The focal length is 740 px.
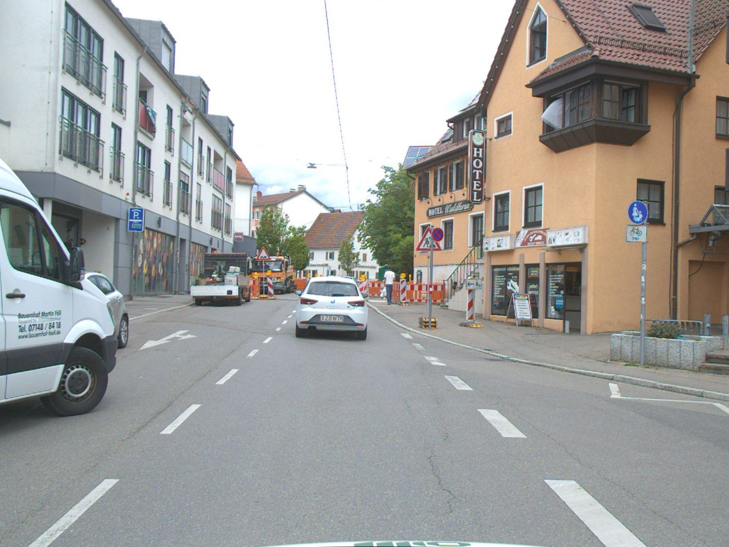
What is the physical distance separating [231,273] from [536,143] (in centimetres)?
1492

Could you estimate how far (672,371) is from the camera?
12988 millimetres

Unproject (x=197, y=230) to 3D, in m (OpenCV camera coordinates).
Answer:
(-10.54, -2.59, 46.54)

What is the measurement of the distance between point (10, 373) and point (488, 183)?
75.2ft

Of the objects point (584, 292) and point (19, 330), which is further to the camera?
point (584, 292)

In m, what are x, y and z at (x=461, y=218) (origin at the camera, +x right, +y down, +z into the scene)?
(4.81, -2.62, 36.43)

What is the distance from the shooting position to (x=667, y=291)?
2262 cm

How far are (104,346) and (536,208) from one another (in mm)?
19196

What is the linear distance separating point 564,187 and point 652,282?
3.88m

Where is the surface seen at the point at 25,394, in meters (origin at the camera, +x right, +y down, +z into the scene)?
(-3.12, 1.06, 6.81)

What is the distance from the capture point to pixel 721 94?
23188 mm

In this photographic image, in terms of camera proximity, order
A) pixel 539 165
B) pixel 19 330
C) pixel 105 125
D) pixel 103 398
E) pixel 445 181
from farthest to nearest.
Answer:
pixel 445 181
pixel 105 125
pixel 539 165
pixel 103 398
pixel 19 330

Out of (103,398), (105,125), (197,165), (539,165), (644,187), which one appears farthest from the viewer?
(197,165)

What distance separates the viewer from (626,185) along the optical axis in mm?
22140

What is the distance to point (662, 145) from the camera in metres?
22.6

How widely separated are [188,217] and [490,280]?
22.8 meters

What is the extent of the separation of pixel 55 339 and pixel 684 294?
2010 cm

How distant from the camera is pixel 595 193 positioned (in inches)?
860

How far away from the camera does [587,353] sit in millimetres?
15903

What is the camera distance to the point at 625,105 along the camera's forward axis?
22.7 m

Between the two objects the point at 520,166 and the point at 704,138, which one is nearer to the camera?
the point at 704,138

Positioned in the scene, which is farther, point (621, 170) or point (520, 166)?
point (520, 166)

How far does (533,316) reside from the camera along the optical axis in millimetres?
28003
